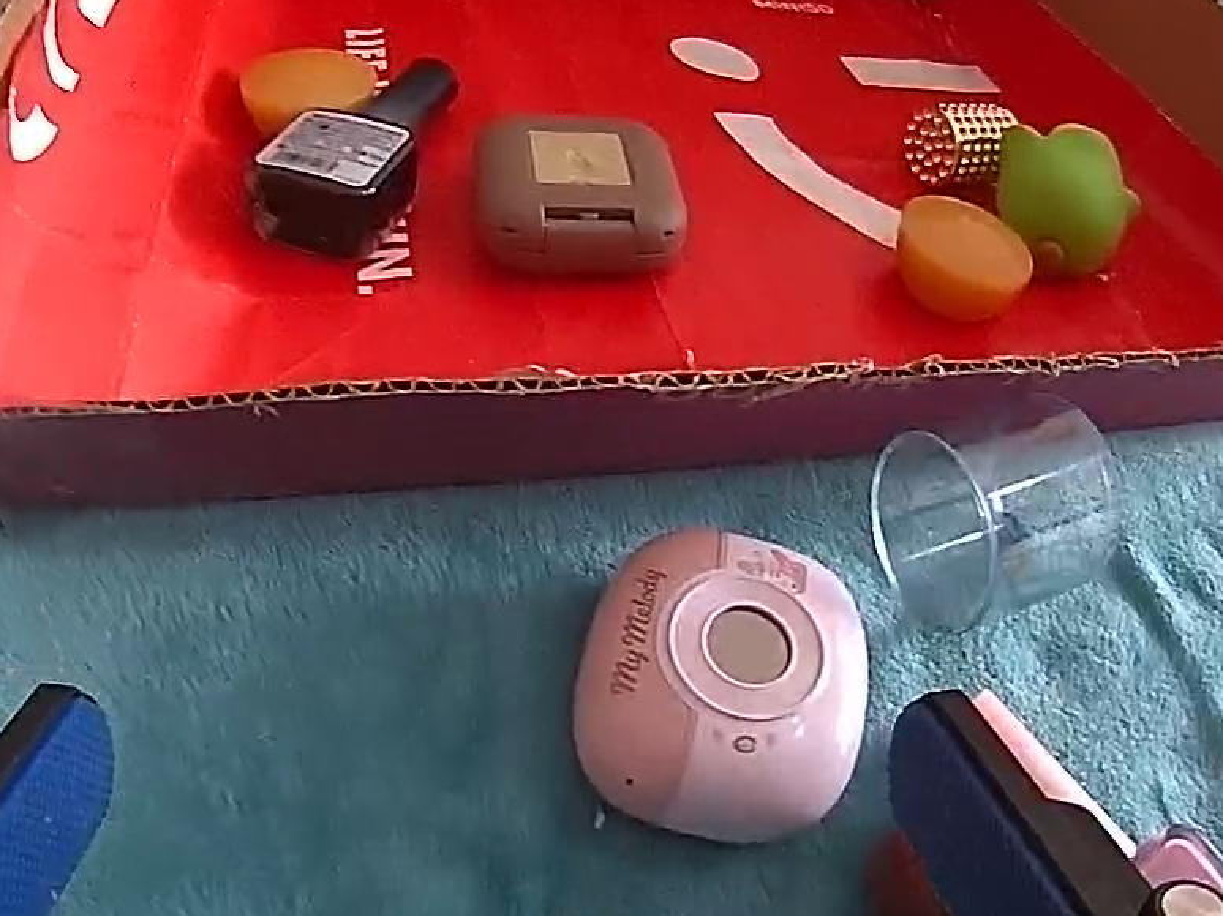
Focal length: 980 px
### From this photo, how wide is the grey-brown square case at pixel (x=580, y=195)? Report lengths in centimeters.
Maybe 4.8 cm.

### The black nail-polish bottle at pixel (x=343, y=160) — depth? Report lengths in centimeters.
21.8 cm or so.

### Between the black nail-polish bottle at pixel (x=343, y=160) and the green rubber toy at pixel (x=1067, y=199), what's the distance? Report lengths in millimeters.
Around 192 mm.

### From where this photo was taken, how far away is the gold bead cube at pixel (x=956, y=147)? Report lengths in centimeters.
25.5 cm or so.

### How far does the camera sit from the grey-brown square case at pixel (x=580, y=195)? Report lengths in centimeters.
I'd estimate 21.6 cm.

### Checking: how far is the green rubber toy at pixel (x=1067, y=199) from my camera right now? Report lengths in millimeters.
Approximately 230 mm.

